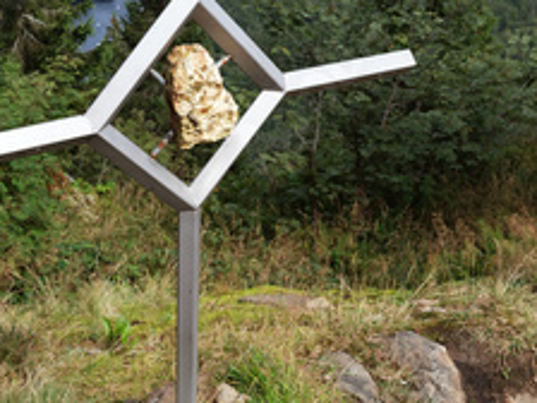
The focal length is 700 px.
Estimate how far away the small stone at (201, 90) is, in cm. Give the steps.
Edges: (190, 43), (209, 144)
Actual size ≈ 31.0 cm
Apparent size = √((209 - 190)² + (144 - 43)²) = 103 px
Depth = focal length × actual size / apparent size = 700 × 31.0 / 103 = 210.7 cm
